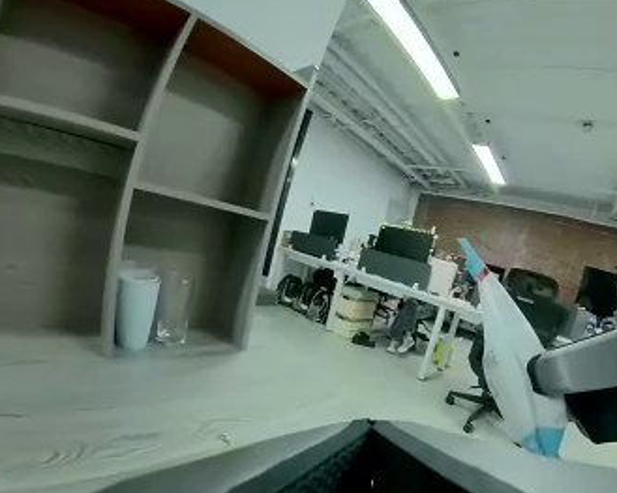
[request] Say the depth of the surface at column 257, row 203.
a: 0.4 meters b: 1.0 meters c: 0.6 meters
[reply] c
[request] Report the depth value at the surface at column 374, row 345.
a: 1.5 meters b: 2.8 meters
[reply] b
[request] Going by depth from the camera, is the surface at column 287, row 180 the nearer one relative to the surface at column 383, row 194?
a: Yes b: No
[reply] a
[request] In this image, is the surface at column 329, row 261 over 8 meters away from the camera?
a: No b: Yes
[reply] a
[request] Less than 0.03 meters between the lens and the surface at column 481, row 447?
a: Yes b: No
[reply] b
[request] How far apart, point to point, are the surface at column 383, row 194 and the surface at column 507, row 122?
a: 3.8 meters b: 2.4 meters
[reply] b
